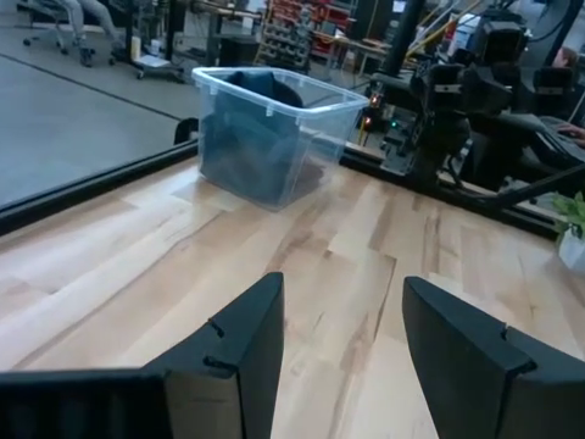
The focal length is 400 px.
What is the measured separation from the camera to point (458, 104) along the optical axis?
0.548 metres

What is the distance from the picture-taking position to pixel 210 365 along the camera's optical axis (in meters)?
0.061

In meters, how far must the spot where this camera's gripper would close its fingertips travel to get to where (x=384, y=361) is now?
0.236

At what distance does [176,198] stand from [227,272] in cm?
14.6

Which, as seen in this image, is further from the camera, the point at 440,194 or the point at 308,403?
the point at 440,194

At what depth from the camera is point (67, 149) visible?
2331mm

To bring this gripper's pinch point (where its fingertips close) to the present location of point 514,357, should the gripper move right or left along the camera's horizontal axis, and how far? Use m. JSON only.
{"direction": "right", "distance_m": 0.020}

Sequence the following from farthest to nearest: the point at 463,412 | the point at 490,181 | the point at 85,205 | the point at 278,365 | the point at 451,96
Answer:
the point at 490,181, the point at 451,96, the point at 85,205, the point at 278,365, the point at 463,412

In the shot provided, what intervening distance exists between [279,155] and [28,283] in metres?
0.300

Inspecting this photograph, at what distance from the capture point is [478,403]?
0.219 feet

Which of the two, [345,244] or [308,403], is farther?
[345,244]

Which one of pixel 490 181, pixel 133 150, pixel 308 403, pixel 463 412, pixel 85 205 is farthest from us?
pixel 133 150

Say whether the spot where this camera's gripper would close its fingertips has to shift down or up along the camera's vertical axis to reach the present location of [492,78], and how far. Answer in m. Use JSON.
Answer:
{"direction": "up", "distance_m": 0.204}

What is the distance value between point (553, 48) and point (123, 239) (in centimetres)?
59.7

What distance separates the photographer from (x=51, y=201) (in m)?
0.413

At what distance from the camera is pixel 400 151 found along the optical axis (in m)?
0.715

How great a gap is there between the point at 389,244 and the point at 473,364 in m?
0.414

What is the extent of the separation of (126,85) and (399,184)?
344.9 cm

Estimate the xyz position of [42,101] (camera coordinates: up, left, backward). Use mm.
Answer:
(826, 1756, -2850)

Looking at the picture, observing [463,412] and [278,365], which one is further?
[278,365]

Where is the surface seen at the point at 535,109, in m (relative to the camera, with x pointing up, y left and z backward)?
(0.150, -0.332, -0.519)

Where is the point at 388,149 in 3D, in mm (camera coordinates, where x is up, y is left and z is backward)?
(131, -179, -731)

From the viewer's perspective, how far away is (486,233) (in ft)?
1.846

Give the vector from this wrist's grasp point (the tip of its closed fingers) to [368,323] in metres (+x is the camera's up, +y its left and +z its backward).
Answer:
(-0.074, -0.053, -0.242)

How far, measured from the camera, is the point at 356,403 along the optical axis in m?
0.281

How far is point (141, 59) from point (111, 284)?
4.010 m

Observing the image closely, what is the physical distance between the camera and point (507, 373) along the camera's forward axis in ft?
0.191
